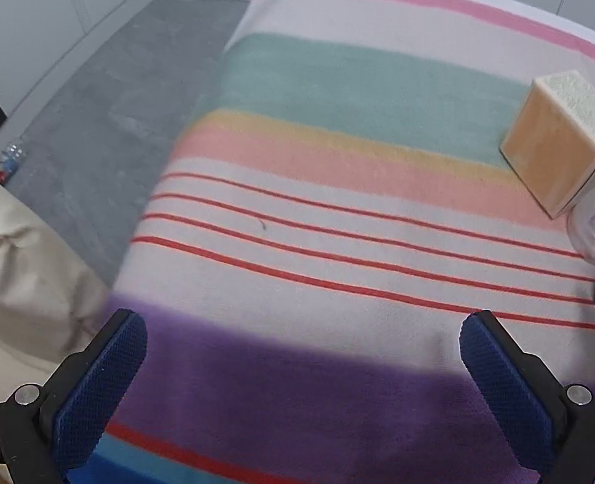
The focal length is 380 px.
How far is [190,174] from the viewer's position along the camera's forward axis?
0.579 ft

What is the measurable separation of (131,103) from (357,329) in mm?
937

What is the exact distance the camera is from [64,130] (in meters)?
0.840

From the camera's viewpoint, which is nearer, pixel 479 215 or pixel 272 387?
pixel 272 387

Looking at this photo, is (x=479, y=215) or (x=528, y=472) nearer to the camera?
(x=528, y=472)

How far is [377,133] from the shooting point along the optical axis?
0.187 meters

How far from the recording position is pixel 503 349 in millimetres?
86

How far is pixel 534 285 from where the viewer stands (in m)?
0.146

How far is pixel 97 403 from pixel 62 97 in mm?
1148

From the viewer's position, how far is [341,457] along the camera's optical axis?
121mm

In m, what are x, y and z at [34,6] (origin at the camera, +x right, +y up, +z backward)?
(-0.728, 0.616, -0.687)

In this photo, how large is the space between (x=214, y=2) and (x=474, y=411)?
1350 mm

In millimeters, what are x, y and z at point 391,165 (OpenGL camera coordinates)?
(46, 37, -178)

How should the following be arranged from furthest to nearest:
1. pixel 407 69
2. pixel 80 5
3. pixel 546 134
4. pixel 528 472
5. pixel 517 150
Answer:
pixel 80 5 → pixel 407 69 → pixel 517 150 → pixel 546 134 → pixel 528 472

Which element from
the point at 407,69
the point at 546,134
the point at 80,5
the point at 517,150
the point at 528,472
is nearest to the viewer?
the point at 528,472

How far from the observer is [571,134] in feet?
0.418

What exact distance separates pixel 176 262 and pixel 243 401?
0.211 feet

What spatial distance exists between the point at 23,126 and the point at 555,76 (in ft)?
3.876

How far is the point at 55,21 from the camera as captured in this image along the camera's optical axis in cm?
78.7

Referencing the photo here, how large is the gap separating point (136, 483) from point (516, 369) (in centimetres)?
13.5

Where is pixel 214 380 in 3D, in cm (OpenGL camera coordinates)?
(-3.1, -5.3, -13.5)

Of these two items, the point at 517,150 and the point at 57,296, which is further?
the point at 517,150

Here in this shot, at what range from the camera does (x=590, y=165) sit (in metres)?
0.123
